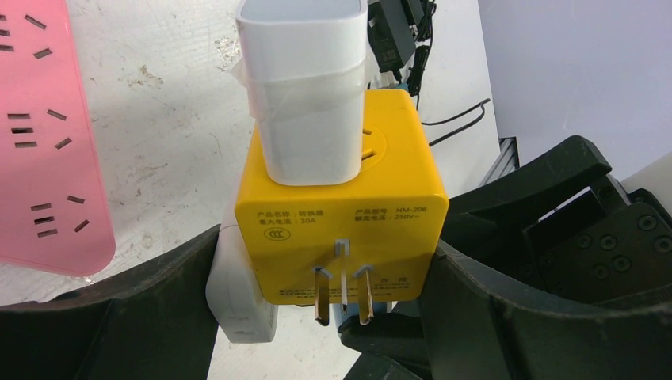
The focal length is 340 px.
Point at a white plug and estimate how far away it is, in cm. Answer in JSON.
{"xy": [305, 87], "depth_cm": 7.4}
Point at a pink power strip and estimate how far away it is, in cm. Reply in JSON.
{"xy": [39, 135], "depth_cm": 15.8}
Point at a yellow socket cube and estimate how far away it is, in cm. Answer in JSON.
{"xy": [340, 214], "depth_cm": 9.5}
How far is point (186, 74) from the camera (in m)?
0.24
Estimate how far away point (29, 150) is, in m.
0.15
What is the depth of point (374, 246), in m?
0.10
